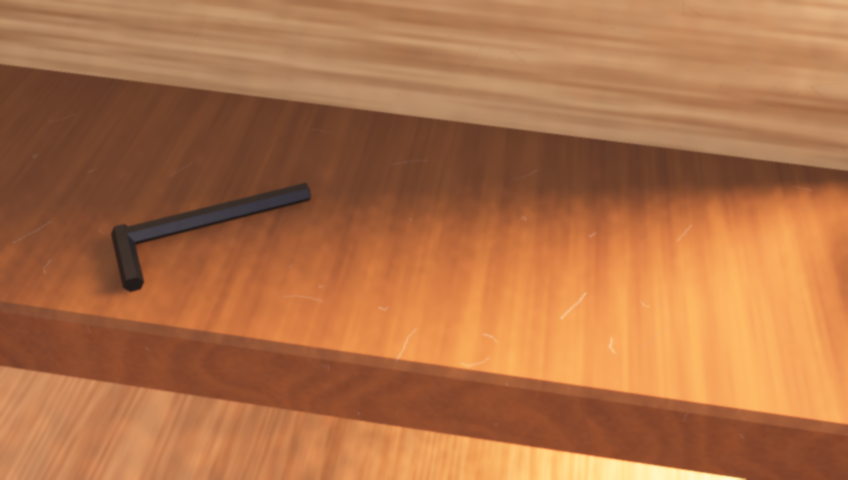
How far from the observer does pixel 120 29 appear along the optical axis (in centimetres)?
28.0

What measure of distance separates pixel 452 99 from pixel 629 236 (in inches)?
2.96

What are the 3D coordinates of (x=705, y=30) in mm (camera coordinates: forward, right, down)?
(243, 82, -61)

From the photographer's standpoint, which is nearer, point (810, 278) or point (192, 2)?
point (810, 278)

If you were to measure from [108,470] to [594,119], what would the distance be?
2.958 feet

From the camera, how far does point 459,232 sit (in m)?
0.244

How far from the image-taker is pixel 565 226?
0.247 meters

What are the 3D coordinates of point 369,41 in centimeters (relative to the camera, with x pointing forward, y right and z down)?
(26.6, -1.7, -6.3)

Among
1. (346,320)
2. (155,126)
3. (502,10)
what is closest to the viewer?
(346,320)

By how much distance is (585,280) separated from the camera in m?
0.232

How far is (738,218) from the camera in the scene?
0.251 metres

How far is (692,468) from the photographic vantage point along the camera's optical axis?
0.724 ft

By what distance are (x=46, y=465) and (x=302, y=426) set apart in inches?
12.06

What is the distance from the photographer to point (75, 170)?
0.850 ft

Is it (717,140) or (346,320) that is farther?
(717,140)

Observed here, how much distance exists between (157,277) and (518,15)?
13.0cm

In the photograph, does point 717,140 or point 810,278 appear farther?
point 717,140

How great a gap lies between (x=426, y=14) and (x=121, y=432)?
91.8cm

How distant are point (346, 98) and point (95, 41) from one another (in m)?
0.088

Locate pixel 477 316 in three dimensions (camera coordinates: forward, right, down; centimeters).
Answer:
(22.1, 1.4, 2.0)

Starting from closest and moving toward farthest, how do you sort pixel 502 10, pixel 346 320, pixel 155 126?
pixel 346 320 → pixel 502 10 → pixel 155 126

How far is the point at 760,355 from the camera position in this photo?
0.704 feet

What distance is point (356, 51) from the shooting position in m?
0.269
